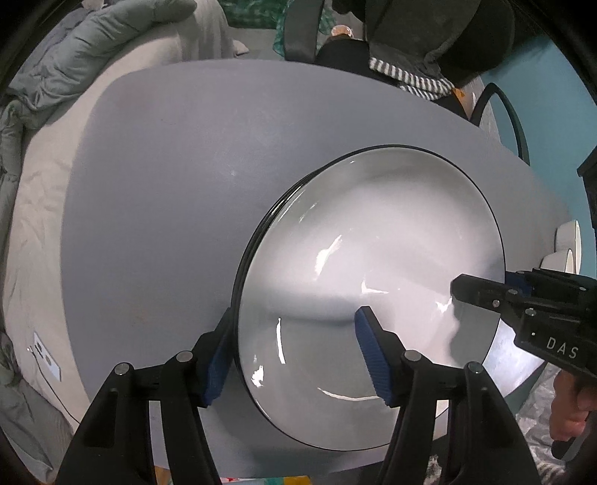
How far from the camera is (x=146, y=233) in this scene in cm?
13.2

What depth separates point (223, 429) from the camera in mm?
138

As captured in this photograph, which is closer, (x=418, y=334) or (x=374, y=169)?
(x=374, y=169)

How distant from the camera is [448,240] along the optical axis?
13.6 cm

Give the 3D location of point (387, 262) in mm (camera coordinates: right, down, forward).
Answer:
(57, 8, 136)

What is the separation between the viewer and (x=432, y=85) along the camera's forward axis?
38.4cm

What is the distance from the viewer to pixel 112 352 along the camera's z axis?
124mm

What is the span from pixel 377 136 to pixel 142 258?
0.20 m

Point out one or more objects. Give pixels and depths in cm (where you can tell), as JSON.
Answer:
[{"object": "grey duvet", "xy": [74, 56]}, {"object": "grey table", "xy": [168, 186], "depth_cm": 13.5}]

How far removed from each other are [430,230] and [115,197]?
8.68 inches

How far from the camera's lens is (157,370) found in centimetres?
6.9

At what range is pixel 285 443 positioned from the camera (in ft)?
0.48

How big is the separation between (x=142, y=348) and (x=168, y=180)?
0.398 ft

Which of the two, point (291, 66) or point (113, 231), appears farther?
point (291, 66)

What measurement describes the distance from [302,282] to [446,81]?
0.65m

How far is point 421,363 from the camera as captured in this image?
2.75 inches

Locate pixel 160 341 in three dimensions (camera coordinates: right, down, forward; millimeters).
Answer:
(-95, 64, 133)

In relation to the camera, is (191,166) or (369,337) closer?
(369,337)
